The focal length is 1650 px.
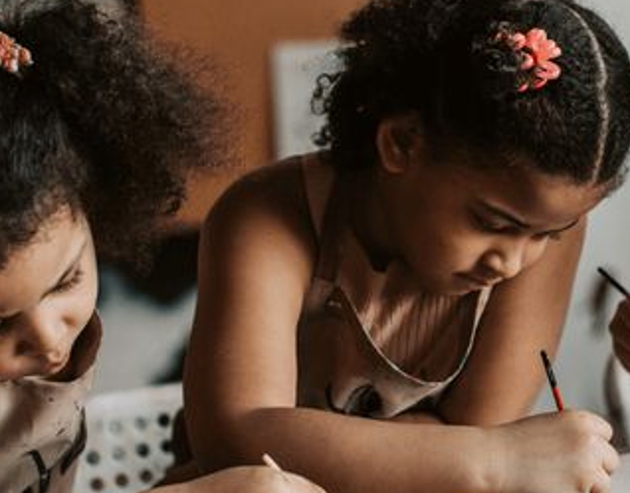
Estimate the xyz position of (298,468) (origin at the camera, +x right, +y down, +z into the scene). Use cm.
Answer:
(-1, 20, 149)

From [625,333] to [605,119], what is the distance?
1.18 ft

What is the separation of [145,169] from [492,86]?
0.33 meters

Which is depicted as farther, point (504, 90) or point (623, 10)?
point (623, 10)

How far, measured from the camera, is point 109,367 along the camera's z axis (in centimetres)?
353

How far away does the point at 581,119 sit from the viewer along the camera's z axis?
4.92 feet

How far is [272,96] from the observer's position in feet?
11.7

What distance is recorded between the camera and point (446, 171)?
1.55 metres

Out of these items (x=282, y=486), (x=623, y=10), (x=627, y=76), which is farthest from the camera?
(x=623, y=10)

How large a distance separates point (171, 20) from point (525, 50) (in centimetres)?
211

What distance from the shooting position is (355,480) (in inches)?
57.9

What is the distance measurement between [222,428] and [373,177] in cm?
32

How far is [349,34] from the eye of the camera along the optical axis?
165 centimetres

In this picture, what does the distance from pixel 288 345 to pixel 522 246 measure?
0.80 feet

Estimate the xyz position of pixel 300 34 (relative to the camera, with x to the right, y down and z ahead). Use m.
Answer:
(-0.03, -0.45, 3.55)

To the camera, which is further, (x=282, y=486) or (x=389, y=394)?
(x=389, y=394)

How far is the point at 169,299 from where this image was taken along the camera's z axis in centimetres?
356

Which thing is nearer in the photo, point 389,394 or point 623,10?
point 389,394

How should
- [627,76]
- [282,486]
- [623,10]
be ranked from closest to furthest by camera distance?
[282,486] → [627,76] → [623,10]

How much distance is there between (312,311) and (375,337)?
7 centimetres

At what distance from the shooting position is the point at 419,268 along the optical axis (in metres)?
1.63

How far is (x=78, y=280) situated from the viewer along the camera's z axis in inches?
57.2

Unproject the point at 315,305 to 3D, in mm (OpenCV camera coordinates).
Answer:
(1, 62, 1722)
